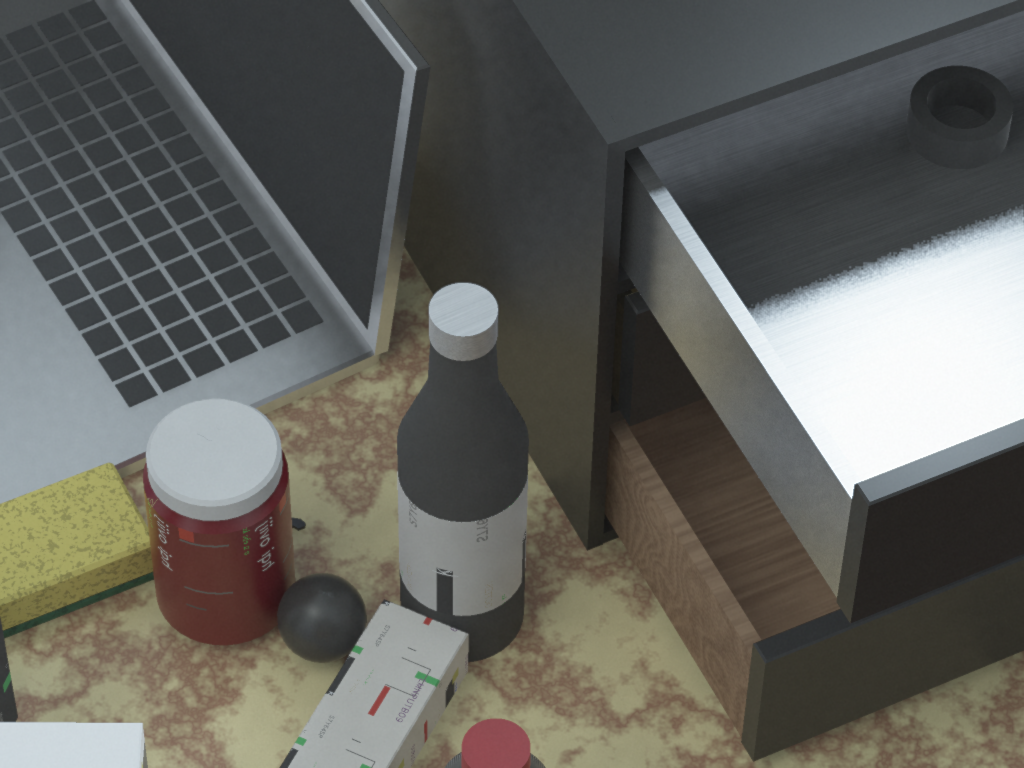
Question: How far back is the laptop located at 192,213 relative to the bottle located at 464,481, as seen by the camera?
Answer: Around 0.9 feet.

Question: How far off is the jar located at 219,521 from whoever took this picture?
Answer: Around 5.3 feet.

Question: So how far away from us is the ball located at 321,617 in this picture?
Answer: Around 5.5 feet.

